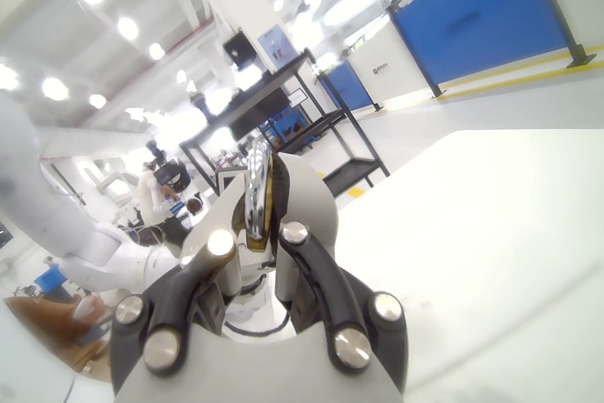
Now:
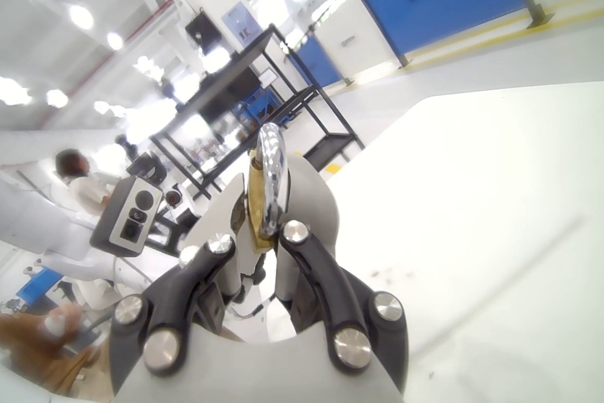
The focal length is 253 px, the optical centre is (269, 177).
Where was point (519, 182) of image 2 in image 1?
[543, 224]
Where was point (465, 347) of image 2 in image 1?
[474, 381]
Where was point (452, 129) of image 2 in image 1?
[480, 165]
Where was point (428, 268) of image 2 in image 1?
[445, 301]
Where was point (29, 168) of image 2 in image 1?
[62, 162]
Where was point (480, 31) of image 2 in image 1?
[518, 67]
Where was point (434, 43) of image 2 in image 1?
[468, 76]
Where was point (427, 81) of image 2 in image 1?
[459, 113]
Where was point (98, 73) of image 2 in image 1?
[138, 80]
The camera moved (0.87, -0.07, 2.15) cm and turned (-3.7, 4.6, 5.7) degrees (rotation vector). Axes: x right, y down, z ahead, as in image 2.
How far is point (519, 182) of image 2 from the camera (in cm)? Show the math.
In image 1: (543, 224)
Lens distortion: too large to triangulate
Depth by eye ≈ 28.6 cm
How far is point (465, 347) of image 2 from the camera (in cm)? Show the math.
In image 1: (474, 381)
Lens distortion: too large to triangulate
Depth by eye ≈ 21.0 cm
